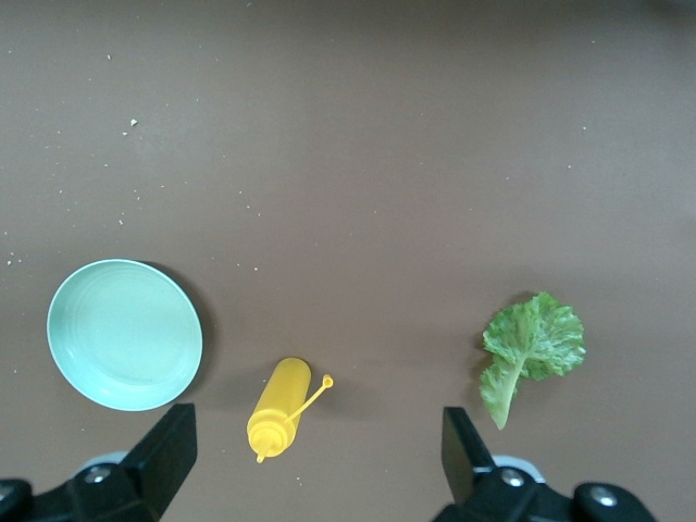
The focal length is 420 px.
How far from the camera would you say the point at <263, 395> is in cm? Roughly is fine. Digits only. 46
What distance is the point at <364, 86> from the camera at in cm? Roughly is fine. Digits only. 49
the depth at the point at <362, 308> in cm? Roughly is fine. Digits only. 53
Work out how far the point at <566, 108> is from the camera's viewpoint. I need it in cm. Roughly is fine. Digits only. 48
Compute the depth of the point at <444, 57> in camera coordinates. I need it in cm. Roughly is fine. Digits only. 48
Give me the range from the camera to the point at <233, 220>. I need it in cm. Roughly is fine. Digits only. 52
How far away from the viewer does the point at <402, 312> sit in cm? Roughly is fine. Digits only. 53
